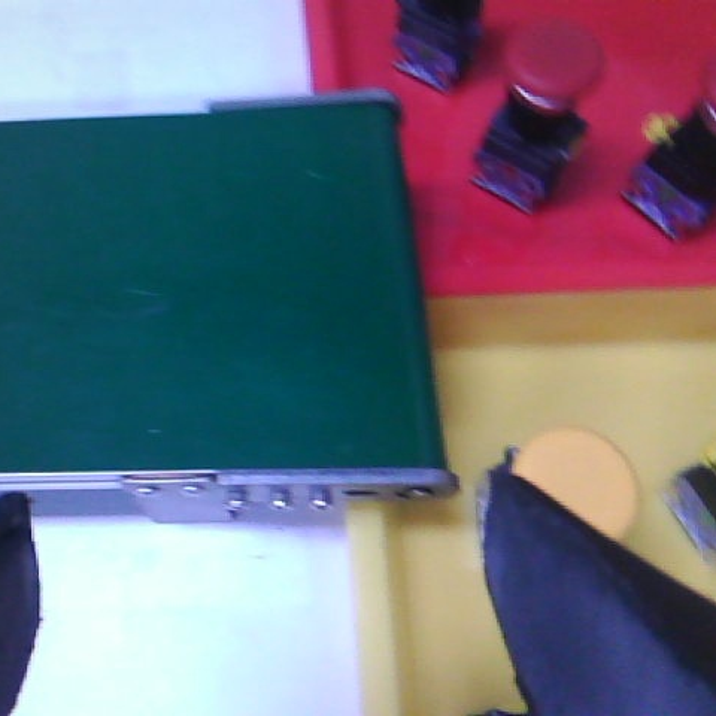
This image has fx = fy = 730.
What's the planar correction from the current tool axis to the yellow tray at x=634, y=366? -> 16 centimetres to the right; 5 centimetres down.
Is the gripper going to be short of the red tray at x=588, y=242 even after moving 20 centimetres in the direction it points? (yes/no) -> Yes.
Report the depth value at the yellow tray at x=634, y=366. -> About 32 centimetres.
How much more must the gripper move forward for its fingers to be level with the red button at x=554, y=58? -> About 22 centimetres.
